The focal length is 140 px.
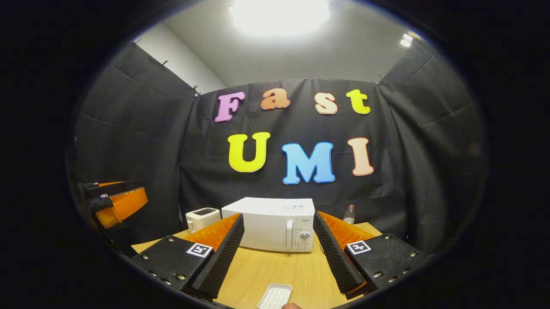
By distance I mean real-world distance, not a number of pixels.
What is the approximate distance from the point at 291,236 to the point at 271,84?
1211 mm

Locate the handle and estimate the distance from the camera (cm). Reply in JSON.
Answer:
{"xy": [289, 234], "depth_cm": 46.4}

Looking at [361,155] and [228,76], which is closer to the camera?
[361,155]

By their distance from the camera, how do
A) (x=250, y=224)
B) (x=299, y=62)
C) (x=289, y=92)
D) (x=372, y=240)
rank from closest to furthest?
(x=372, y=240) → (x=250, y=224) → (x=289, y=92) → (x=299, y=62)

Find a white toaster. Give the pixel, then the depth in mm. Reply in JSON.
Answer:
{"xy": [202, 218], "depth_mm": 538}

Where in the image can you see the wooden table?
(275, 270)

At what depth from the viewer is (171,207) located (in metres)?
0.89

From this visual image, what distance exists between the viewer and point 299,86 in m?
0.98

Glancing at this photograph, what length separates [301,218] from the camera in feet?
1.55

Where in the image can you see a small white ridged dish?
[275,296]

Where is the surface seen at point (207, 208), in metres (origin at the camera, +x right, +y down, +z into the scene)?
(-0.432, 0.361, 0.728)

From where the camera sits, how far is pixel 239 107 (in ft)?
3.34

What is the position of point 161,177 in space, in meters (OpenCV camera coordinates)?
(-0.980, 0.198, 0.856)

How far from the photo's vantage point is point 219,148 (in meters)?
0.97

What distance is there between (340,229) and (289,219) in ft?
1.41

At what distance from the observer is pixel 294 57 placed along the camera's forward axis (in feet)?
5.28

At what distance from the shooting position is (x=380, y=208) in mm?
702

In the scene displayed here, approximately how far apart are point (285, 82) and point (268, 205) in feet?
3.51

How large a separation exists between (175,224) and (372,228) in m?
1.56

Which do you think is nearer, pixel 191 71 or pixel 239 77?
pixel 191 71

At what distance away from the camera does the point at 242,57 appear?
1616 mm
